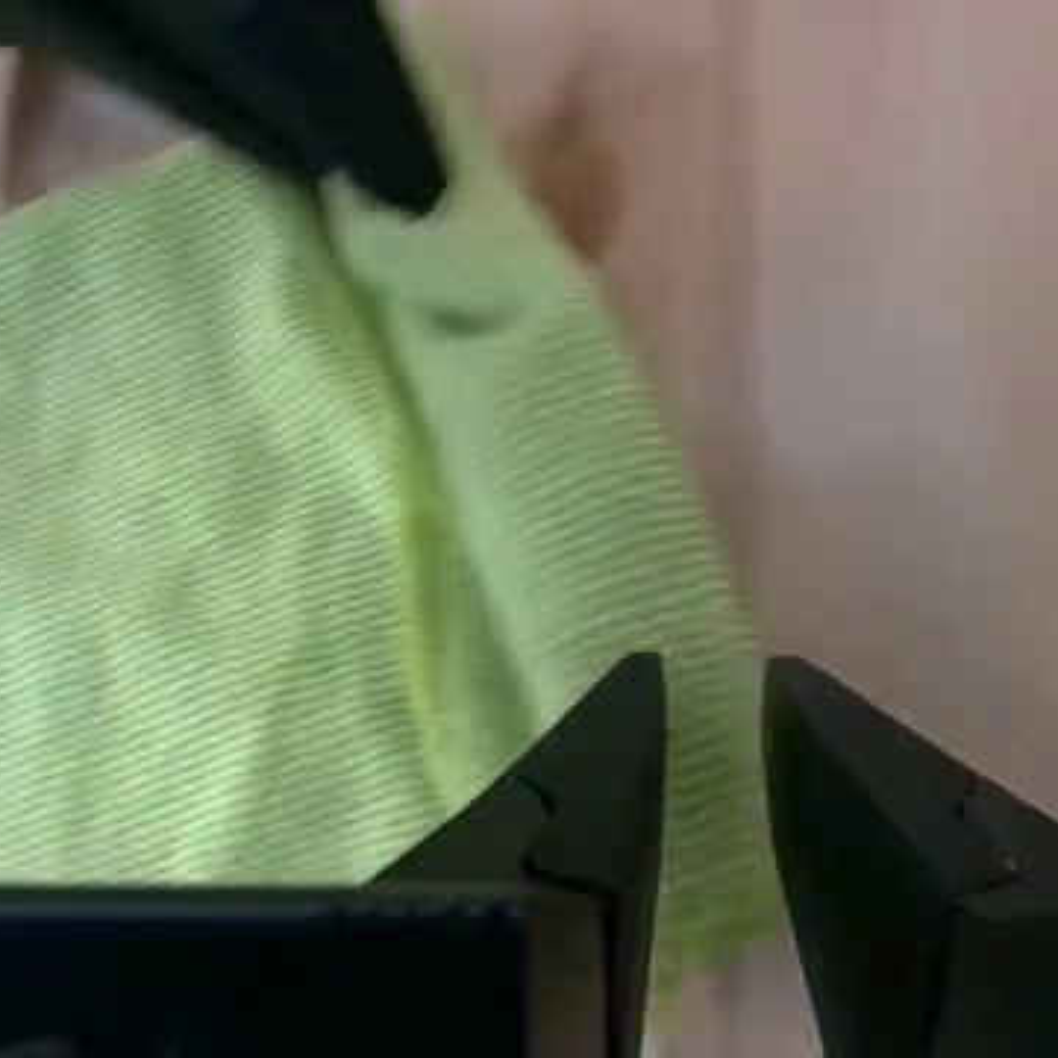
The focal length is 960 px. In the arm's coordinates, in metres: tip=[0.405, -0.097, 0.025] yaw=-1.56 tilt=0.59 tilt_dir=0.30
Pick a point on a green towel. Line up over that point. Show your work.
Green towel: at (201, 524)
Where the gripper would land: (740, 707)
Offset right in the image ~ -0.089 m
Offset up in the image ~ 0.031 m
Image right, in the arm's axes = (cos(yaw), sin(yaw)) = (cos(-1.56), sin(-1.56)) = (0.011, -1.000)
Image up, in the arm's axes = (-sin(yaw), cos(yaw)) = (1.000, 0.011)
Move = offset right * image right + offset up * image up = -0.089 * (0.011, -1.000) + 0.031 * (1.000, 0.011) = (0.030, 0.089) m
Goal = tip + move = (0.405, -0.097) + (0.030, 0.089) = (0.435, -0.008) m
Distance to move = sqrt(0.030**2 + 0.089**2) = 0.094 m
Lined up to begin with (within 0.02 m)? 0.094 >= 0.02, so no
